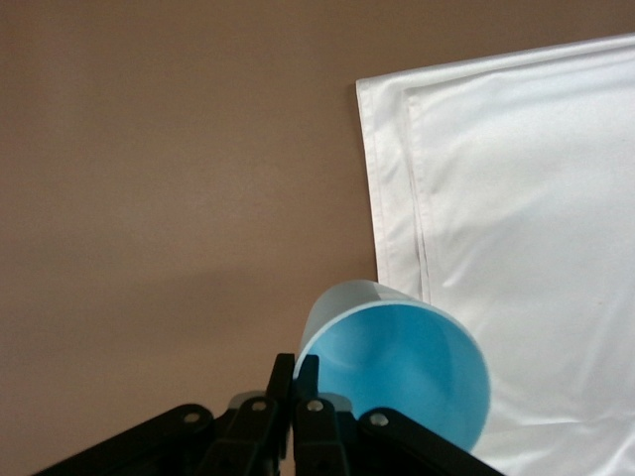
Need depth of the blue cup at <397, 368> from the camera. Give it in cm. ~21.8 centimeters.
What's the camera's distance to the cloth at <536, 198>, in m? ~0.363 meters.
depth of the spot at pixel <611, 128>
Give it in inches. ~13.8 inches.
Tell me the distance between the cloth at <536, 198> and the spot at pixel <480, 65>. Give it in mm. ~134 millimeters.
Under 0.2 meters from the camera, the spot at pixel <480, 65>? No.
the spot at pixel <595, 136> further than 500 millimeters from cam No.
